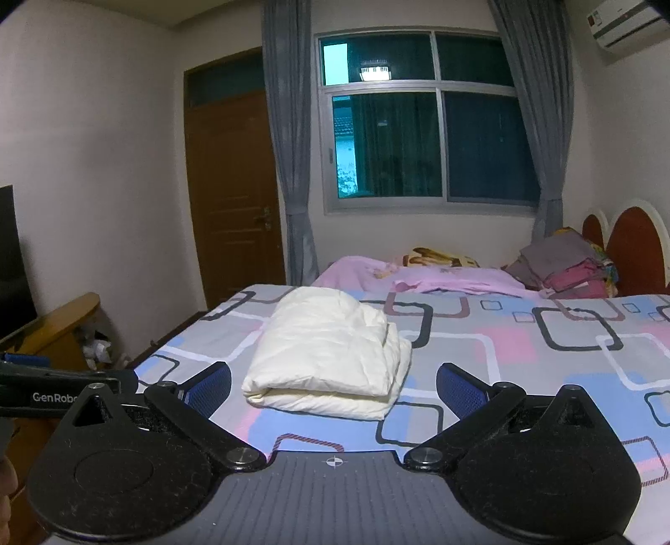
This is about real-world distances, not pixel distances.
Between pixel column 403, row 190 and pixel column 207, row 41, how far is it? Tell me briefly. The distance is about 2.23m.
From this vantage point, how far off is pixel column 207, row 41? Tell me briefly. Around 1.97m.
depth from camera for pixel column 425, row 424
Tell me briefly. It's 0.44m away.
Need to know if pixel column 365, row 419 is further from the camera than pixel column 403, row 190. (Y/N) N.
